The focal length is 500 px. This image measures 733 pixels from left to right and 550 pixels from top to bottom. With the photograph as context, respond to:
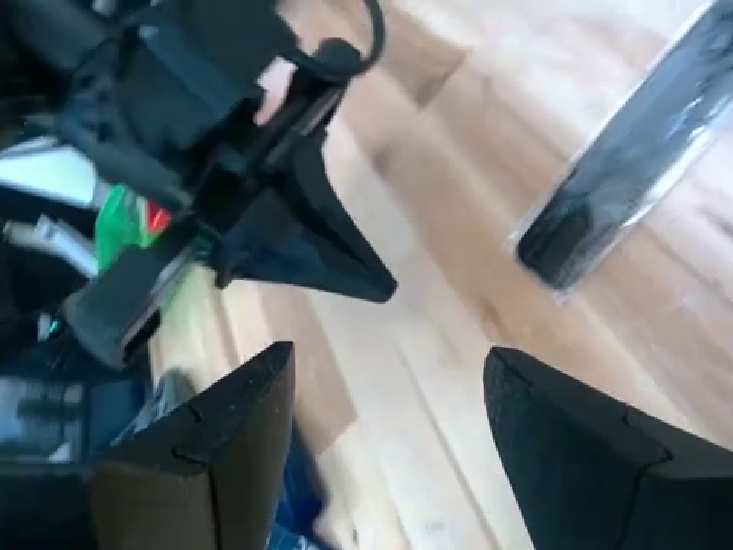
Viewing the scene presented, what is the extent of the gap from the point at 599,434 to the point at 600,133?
173 millimetres

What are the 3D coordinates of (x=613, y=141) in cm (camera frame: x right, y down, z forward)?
(9.8, -5.3, 20.3)

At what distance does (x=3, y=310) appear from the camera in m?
0.676

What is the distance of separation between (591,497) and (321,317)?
0.824 feet

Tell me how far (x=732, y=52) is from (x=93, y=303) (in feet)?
0.772

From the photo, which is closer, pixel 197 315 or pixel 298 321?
pixel 298 321

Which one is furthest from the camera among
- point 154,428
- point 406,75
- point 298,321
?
point 298,321

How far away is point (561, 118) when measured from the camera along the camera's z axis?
0.222m

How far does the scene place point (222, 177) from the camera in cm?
20.0

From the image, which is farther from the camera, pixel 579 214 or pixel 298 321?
pixel 298 321

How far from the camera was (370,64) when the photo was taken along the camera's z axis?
0.300 meters

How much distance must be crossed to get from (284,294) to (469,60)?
189mm

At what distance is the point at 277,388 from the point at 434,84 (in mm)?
240

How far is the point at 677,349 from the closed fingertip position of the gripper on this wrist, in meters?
0.118

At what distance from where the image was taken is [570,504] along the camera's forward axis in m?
0.074

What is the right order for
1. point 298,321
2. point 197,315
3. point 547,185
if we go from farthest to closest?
point 197,315
point 298,321
point 547,185

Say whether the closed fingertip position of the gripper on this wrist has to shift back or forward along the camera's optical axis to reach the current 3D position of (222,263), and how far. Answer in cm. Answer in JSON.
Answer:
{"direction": "forward", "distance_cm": 9.4}

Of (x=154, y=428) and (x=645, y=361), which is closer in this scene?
(x=154, y=428)

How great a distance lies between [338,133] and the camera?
1.120ft

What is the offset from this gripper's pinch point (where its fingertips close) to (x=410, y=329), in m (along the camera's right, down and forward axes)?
(0.017, 0.009, 0.149)

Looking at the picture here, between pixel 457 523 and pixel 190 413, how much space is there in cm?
18.3

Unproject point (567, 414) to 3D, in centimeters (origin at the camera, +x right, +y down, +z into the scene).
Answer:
(2.9, 2.1, 7.4)

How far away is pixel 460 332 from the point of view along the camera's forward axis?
0.776 ft

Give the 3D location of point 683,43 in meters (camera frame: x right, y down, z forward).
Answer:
(0.119, -0.087, 0.191)

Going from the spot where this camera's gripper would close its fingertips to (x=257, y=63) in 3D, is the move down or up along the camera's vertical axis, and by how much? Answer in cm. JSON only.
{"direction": "up", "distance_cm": 9.0}

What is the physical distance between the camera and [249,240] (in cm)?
19.3

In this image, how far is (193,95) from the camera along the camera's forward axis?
0.547ft
